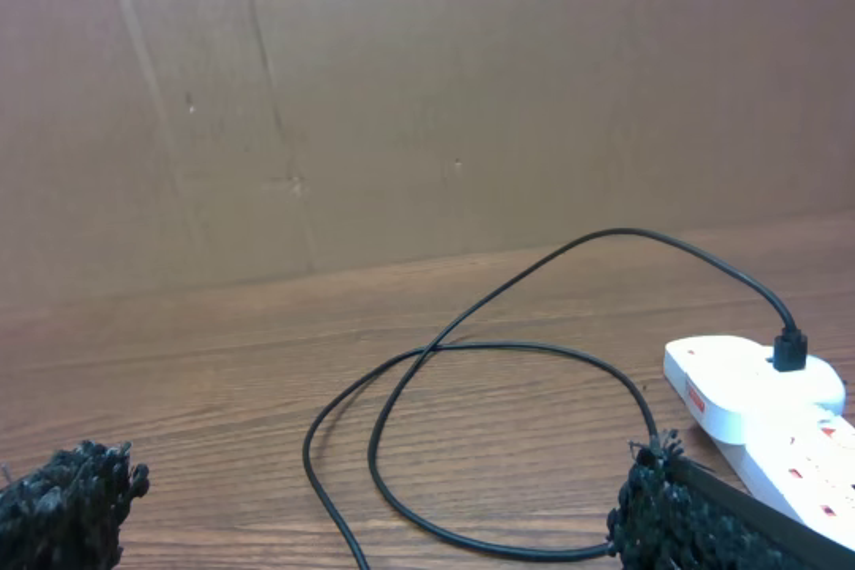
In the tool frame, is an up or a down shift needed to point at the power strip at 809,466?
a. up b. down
b
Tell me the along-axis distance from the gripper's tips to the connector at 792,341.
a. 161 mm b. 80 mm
a
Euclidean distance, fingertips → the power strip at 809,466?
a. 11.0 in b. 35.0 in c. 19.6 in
a
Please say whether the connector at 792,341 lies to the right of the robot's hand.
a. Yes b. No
a
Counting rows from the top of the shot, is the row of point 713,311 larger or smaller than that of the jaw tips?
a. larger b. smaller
b
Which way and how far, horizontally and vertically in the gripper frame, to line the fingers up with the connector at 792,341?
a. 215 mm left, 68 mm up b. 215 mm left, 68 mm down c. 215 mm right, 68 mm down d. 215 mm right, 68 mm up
c
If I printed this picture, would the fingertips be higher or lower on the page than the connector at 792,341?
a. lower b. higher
a
